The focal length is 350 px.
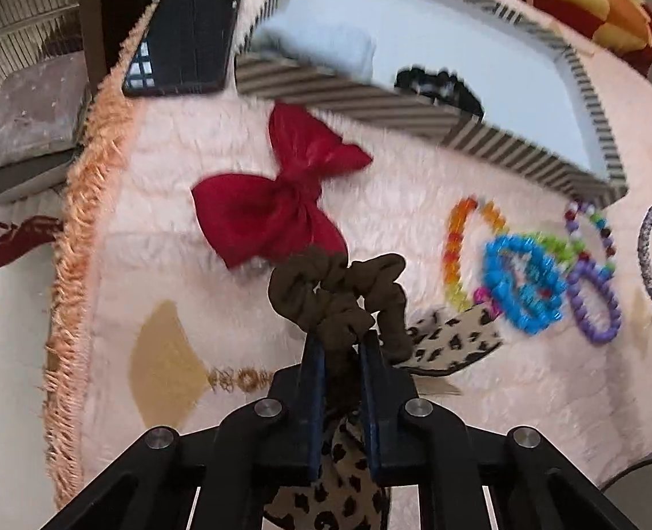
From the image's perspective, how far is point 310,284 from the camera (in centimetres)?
13.4

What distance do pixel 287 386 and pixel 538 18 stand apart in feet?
1.685

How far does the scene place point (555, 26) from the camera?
1.061 ft

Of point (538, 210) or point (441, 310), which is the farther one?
point (538, 210)

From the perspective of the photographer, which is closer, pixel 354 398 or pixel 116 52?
pixel 354 398

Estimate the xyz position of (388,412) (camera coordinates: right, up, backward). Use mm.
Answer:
(15, -36, -79)

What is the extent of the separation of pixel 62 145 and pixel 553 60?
2.489 feet

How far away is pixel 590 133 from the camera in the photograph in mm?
261

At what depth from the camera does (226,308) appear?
16.8 cm

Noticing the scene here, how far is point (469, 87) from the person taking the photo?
254 millimetres

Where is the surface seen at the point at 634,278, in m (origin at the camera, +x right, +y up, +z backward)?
(0.291, -0.015, -0.239)

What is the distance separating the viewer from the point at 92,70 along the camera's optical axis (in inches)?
13.20

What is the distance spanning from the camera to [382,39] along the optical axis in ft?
0.827

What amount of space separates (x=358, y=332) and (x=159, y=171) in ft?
0.485

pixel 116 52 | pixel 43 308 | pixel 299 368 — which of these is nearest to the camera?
pixel 299 368

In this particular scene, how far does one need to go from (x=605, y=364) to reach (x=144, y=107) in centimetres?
38.5

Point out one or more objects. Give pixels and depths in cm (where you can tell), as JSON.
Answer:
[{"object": "blue bead bracelet", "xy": [524, 280]}, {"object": "black phone", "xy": [186, 37], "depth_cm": 21.0}, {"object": "stool", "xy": [28, 118]}, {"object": "brown scrunchie", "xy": [337, 292], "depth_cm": 13.4}, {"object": "red bow", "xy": [281, 193], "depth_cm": 17.8}]

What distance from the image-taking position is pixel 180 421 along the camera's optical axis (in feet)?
0.486
